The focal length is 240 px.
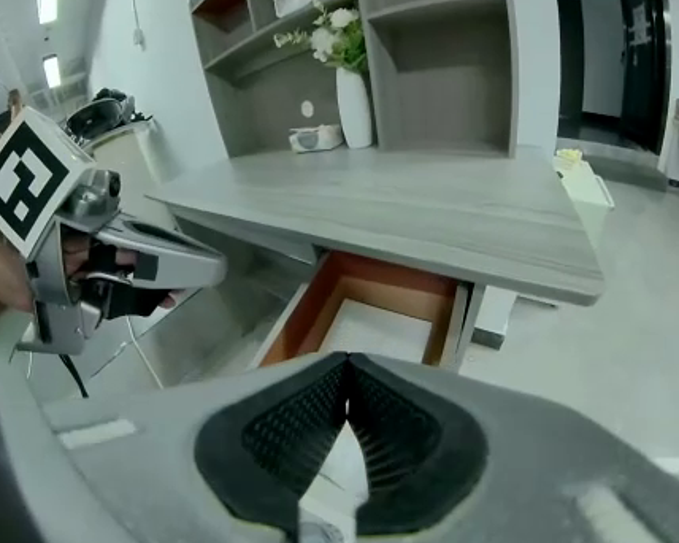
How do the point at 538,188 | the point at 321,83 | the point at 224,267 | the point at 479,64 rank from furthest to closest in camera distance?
the point at 321,83, the point at 479,64, the point at 538,188, the point at 224,267

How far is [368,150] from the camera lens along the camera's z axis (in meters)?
0.494

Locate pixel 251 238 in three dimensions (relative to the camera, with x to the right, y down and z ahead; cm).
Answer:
(-15.9, -5.6, 41.8)

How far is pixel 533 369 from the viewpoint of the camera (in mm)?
701

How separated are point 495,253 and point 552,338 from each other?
96.8cm

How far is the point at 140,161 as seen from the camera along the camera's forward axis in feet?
3.912

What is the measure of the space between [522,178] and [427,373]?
1.027ft

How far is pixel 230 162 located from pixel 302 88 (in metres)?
0.333

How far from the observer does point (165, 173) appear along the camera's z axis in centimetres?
160.8

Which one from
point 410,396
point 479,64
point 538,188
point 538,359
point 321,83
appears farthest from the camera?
point 538,359

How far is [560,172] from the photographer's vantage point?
60.8cm

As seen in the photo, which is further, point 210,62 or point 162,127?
point 162,127

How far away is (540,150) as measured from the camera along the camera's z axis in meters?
0.343

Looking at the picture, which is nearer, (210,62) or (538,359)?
(210,62)

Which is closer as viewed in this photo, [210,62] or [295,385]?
[295,385]

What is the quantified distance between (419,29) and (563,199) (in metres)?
0.452

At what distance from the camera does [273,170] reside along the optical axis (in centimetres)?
48.8

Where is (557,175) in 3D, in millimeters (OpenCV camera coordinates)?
(309, -126, 247)

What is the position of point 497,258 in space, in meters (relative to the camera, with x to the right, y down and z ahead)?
(0.116, -0.007, 0.156)

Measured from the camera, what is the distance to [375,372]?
9.7cm

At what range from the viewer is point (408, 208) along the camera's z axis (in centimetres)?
24.0

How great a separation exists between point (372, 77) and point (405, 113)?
14.5cm

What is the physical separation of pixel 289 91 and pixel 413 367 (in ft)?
2.619
